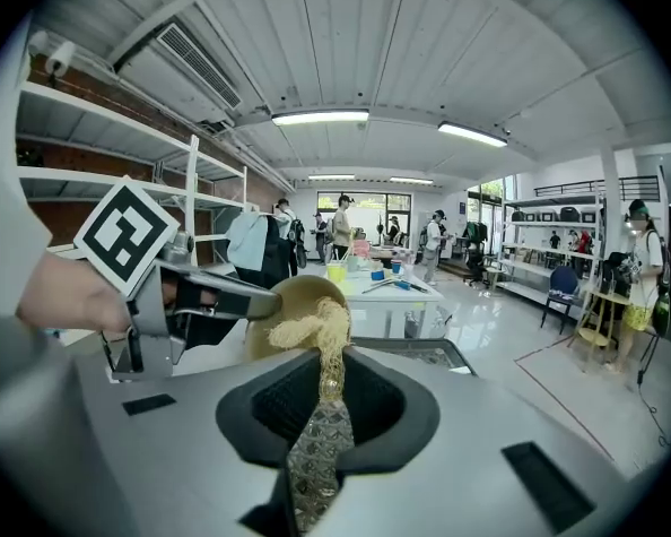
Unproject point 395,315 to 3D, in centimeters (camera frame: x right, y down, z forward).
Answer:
(67.6, 53.4, 182.5)

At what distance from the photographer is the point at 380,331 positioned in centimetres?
177.3

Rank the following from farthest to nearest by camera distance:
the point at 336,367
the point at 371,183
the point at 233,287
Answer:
the point at 371,183 > the point at 233,287 > the point at 336,367

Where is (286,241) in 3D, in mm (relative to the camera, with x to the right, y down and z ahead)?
(-323, -177, 1085)

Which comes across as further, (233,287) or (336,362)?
(233,287)

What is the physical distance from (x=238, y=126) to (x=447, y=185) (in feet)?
17.84

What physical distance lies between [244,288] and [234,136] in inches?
118.81

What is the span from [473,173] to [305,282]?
5490 millimetres

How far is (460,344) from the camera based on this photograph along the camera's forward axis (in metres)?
1.50

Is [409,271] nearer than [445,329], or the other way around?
[409,271]

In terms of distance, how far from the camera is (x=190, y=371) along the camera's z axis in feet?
3.43

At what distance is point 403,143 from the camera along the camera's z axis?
8.842 ft

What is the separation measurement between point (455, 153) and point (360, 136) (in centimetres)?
203.7

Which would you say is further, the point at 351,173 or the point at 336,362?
the point at 351,173

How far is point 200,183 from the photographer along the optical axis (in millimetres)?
1867

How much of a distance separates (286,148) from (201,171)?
2.14 metres

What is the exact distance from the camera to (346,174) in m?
4.02

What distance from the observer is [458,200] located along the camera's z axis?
14.594 feet

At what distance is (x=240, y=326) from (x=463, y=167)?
5515 mm

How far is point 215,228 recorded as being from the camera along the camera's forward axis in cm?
220.9

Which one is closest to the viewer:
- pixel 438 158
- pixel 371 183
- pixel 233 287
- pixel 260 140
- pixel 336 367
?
pixel 336 367

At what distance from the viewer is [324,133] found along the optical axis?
8.507 ft

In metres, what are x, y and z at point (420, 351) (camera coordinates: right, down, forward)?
(0.299, 0.291, 0.534)
